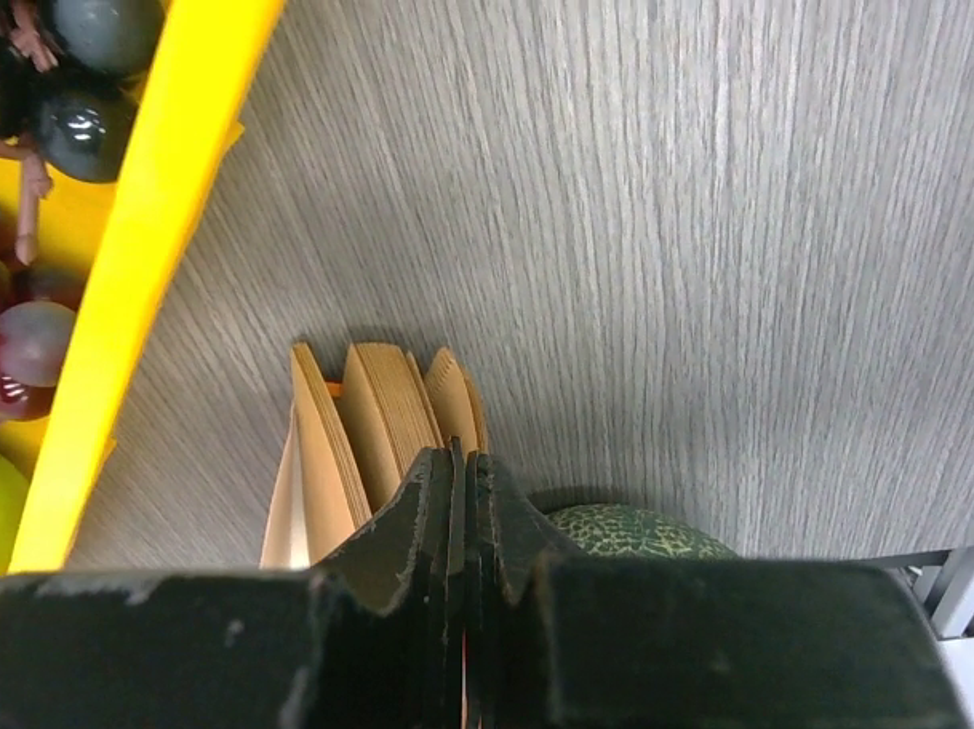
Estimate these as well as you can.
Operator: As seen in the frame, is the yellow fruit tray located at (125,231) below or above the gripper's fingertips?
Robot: Above
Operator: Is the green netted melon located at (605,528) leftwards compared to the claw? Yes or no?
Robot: No
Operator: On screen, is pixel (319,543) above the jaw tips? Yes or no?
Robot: No
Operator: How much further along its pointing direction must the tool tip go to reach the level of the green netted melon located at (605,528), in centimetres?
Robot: About 1.4 centimetres
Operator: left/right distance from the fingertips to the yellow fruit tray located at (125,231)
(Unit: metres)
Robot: Left by 0.056 metres
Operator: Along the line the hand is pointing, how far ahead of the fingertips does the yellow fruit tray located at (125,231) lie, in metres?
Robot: About 0.006 metres
